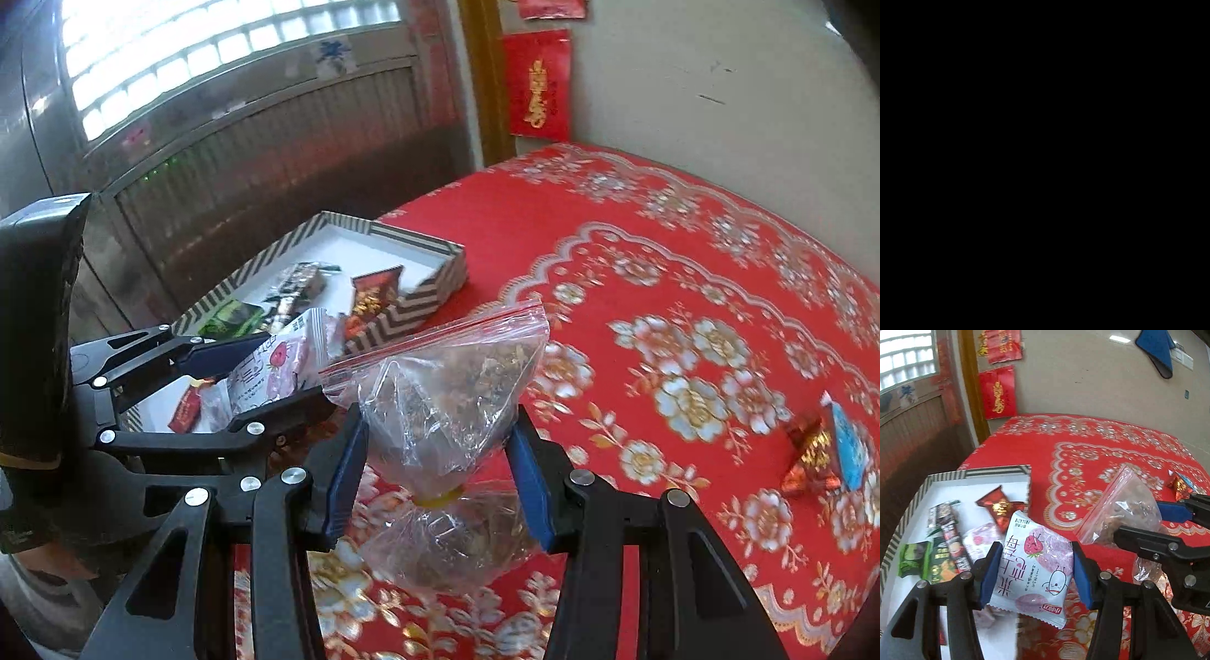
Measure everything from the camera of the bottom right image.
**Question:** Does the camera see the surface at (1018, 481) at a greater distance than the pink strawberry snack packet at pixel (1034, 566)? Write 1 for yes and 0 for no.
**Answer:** 1

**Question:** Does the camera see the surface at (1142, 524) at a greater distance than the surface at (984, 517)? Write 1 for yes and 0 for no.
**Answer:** 0

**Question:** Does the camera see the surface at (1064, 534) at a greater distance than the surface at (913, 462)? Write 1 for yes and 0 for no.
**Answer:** 0

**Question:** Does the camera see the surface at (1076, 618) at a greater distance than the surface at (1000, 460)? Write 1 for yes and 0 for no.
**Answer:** 0

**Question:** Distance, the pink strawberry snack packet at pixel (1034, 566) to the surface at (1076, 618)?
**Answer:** 10.1 centimeters

